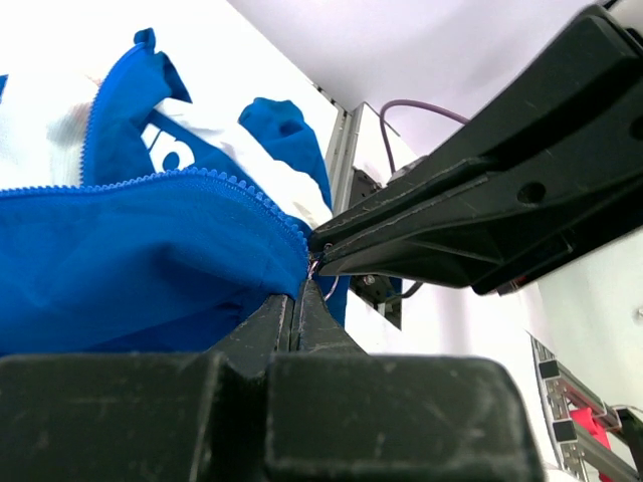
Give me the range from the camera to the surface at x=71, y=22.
about 0.341m

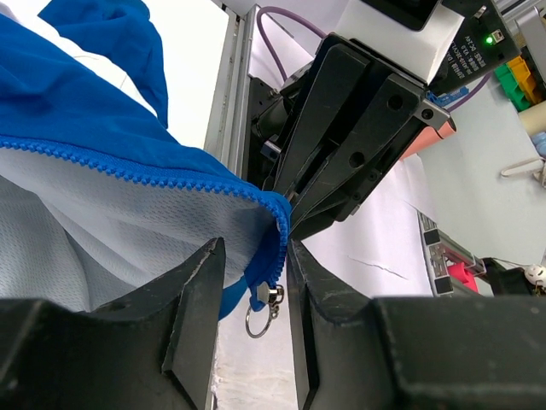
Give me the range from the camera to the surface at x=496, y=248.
about 1.916m

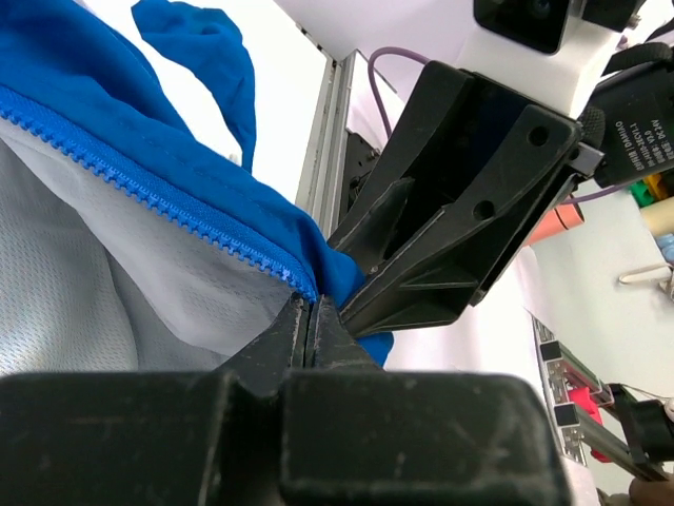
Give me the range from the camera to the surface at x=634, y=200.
about 2.200m

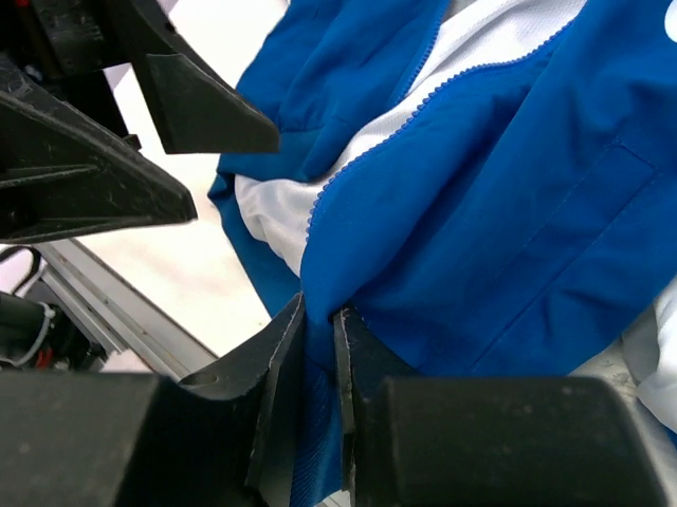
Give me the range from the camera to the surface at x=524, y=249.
about 0.165m

